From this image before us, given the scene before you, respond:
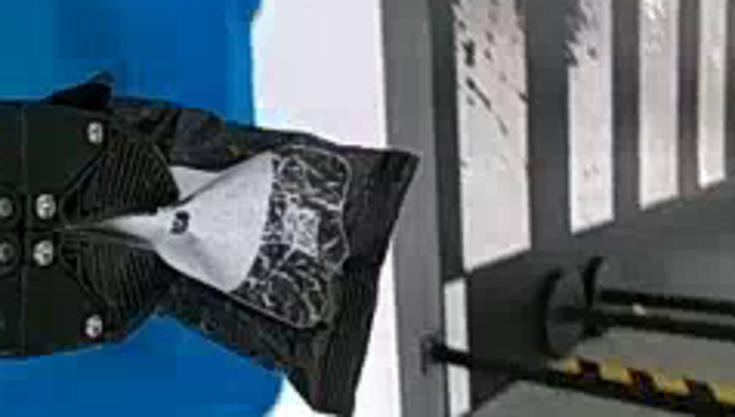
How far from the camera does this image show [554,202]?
2.401 metres

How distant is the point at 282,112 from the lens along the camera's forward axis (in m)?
0.434

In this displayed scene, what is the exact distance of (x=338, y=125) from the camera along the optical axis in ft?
1.552

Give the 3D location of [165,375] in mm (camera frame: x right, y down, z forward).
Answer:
(-104, 86, 345)

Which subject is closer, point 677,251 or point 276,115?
point 276,115

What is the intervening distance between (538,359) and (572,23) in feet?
4.055

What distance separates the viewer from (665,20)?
3.196 meters

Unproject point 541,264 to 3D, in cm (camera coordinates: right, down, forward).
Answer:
(61.8, 19.7, 233.8)

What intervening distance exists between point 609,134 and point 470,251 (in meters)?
1.113

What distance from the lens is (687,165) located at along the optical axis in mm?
3553

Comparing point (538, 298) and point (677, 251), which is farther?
point (677, 251)

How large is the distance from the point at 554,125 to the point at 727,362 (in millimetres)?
1036

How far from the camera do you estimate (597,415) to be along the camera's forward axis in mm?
2344

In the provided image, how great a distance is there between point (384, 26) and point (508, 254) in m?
0.883

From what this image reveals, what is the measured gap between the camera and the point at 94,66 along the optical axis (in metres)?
0.342

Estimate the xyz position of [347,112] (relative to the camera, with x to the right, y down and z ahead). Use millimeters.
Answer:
(-14, -68, 480)

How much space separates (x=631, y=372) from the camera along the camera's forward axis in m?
2.281

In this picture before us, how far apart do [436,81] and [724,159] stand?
3074 millimetres

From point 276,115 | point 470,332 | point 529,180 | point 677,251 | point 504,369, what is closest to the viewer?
point 276,115

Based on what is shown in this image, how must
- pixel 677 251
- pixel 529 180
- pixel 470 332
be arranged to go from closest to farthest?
pixel 470 332, pixel 529 180, pixel 677 251

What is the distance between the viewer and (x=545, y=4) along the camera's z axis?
2283mm

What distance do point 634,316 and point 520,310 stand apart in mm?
399

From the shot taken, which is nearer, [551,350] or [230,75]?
[230,75]
